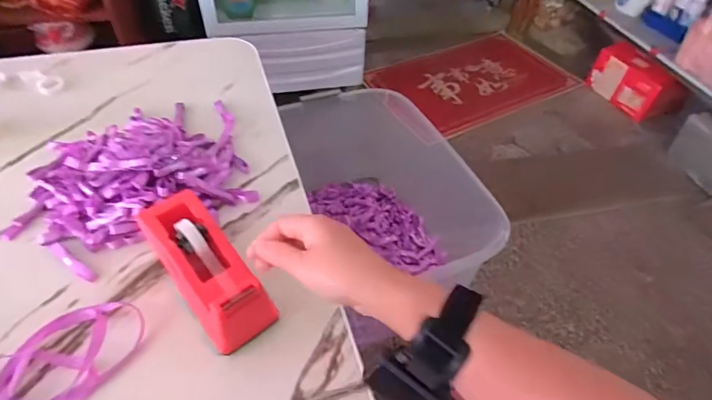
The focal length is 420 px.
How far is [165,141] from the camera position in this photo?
1.756 ft

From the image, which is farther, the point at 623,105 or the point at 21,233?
the point at 623,105

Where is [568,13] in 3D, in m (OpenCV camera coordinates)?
(1.254, -1.101, 2.475)

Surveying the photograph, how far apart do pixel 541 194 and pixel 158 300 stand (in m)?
1.51

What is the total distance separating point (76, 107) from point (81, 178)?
0.22 meters

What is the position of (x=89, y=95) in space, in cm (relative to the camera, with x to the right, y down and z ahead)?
(-41.3, -16.3, 65.2)

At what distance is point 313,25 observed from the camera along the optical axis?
163.1 centimetres

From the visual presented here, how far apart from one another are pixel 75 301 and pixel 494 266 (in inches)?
46.84

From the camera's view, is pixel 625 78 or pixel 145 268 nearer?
pixel 145 268

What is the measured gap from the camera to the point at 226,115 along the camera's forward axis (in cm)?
61.2

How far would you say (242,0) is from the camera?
5.040 feet

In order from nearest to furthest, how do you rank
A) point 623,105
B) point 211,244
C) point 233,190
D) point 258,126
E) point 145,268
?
point 211,244 → point 145,268 → point 233,190 → point 258,126 → point 623,105

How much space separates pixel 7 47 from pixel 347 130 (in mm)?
1468

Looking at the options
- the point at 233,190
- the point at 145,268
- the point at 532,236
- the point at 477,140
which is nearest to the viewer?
the point at 145,268

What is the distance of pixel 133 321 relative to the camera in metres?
0.39

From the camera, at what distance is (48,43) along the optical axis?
149.4 cm

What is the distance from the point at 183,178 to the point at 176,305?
149 mm

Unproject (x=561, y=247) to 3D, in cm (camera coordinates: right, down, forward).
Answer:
(60.5, 14.0, 123.8)

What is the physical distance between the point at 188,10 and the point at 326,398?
1.78 meters

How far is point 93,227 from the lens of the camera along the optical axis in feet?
1.50

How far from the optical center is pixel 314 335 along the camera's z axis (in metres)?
0.40

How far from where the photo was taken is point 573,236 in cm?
122.2

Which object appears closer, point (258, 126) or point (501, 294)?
point (258, 126)
